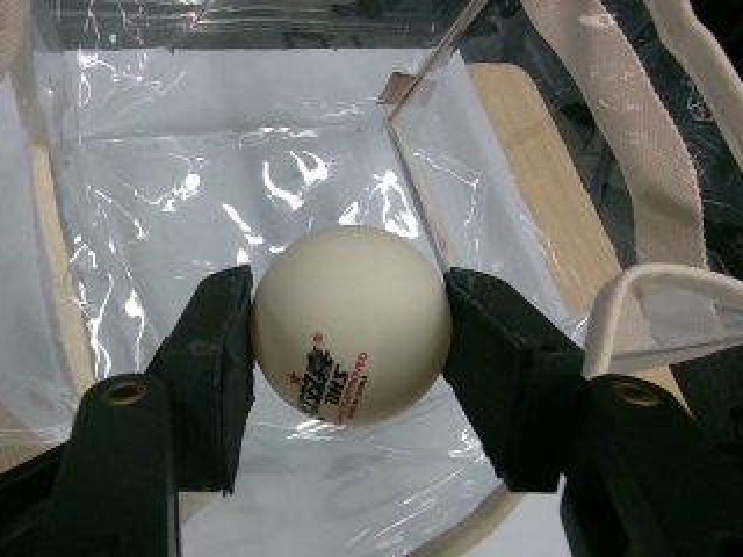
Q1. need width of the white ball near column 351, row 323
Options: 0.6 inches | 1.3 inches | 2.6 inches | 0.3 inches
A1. 1.3 inches

